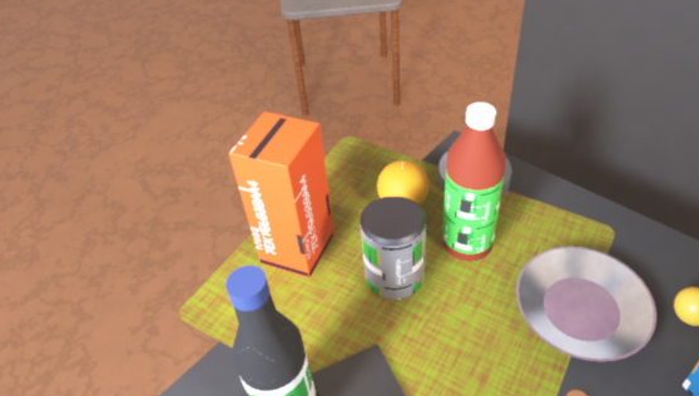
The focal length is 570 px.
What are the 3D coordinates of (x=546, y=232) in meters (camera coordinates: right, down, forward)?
(0.263, 0.046, 0.744)

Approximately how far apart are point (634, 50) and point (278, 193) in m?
0.601

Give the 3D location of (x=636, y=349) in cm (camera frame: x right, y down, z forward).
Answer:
(30.7, 16.1, 59.5)

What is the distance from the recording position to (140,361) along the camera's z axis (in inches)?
64.11

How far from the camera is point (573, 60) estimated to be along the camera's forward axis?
36.40 inches

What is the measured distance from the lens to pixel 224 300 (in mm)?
713

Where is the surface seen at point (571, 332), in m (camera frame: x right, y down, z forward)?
(0.252, 0.152, 0.635)

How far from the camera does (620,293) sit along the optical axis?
0.660 meters

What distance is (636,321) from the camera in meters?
0.628

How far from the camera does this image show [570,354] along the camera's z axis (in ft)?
1.963

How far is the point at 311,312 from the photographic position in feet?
2.262

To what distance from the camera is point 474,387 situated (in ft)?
1.988

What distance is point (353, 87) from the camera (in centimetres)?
247.5

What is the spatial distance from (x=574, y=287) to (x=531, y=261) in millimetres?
59

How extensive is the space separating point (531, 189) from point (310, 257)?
33.4cm
